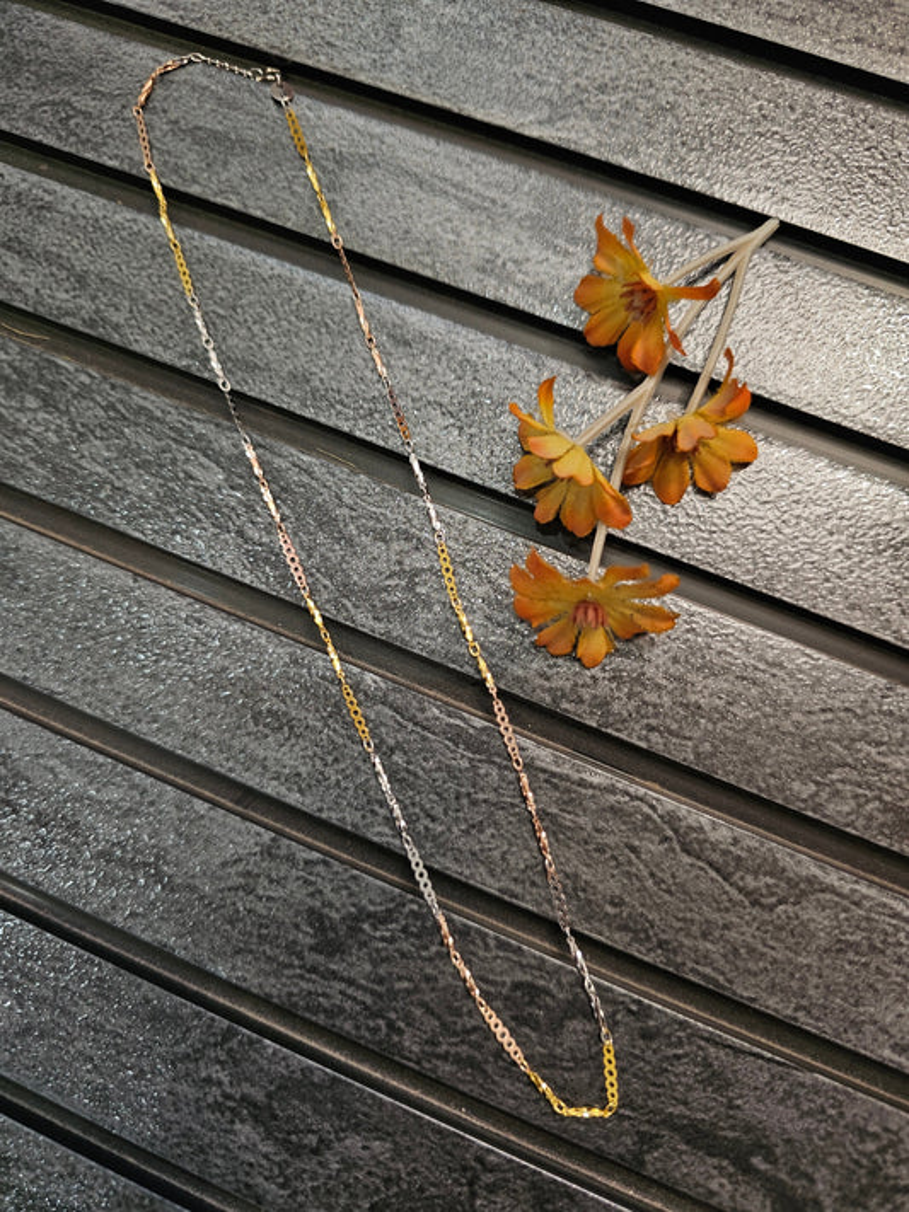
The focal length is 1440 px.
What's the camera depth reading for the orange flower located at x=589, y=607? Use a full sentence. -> The camera sees the orange flower located at x=589, y=607 at a depth of 29.2 centimeters.
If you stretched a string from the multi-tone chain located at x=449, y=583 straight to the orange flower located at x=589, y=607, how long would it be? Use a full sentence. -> The estimated distance from the orange flower located at x=589, y=607 to the multi-tone chain located at x=449, y=583 is 3.4 centimeters.
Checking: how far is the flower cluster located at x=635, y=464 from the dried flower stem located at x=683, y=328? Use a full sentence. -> The estimated distance from the dried flower stem located at x=683, y=328 to the flower cluster located at x=635, y=464 is 3.0 centimeters.
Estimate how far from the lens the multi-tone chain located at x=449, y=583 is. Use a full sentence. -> The camera sees the multi-tone chain located at x=449, y=583 at a depth of 31.0 centimeters.
